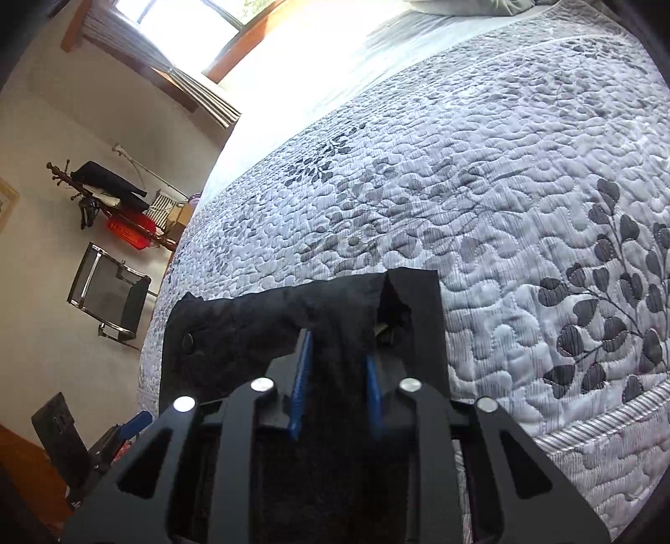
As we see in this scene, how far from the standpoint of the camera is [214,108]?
1.502 m

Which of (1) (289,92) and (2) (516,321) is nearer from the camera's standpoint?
(2) (516,321)

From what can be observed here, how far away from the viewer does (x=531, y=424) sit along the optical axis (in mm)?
105

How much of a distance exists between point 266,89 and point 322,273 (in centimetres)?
195.2

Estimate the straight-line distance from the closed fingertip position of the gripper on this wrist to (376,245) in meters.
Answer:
0.133

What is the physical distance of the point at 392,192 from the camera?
255mm

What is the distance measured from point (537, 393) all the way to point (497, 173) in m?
0.177

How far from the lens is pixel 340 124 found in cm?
44.3

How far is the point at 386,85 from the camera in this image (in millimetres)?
414

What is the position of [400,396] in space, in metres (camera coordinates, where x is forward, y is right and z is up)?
(0.074, 0.020, -0.039)

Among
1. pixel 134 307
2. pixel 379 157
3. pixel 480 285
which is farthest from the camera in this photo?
pixel 134 307

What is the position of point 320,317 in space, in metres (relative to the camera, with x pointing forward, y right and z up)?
(0.131, -0.008, -0.021)

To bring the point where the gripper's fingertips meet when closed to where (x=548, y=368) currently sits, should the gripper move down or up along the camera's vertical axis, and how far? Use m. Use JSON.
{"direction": "down", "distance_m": 0.021}

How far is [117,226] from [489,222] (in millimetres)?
2387

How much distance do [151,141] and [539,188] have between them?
9.062 feet

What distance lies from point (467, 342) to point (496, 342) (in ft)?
0.068

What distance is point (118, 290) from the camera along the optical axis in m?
1.569

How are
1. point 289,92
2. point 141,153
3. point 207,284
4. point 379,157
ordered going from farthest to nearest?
point 141,153
point 289,92
point 207,284
point 379,157

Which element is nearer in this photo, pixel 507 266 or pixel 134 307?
pixel 507 266

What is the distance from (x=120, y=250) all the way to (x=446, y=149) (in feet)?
8.083

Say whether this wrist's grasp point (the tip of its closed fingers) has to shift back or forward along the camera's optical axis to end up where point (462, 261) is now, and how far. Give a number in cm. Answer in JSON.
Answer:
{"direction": "forward", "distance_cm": 4.9}

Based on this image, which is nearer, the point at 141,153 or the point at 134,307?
the point at 134,307

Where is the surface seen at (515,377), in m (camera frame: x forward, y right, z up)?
(0.124, 0.113, -0.064)

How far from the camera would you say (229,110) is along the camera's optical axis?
1.545 meters

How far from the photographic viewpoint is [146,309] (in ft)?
5.990

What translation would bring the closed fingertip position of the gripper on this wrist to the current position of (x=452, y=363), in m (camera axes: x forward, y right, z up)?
(0.026, 0.078, -0.023)

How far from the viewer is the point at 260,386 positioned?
7.5 centimetres
